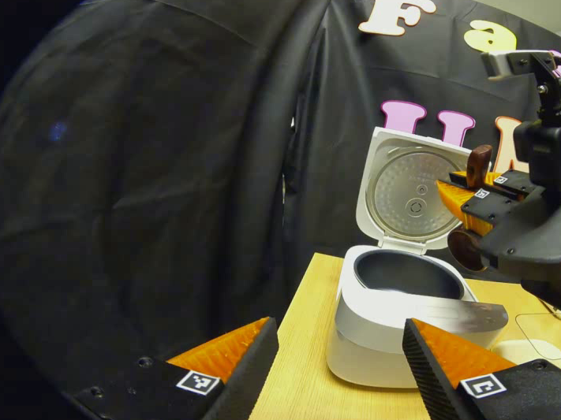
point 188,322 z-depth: 19 inches
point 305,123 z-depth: 29 inches
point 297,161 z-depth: 30 inches
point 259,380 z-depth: 4 inches
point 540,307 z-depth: 15 inches
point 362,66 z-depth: 27 inches
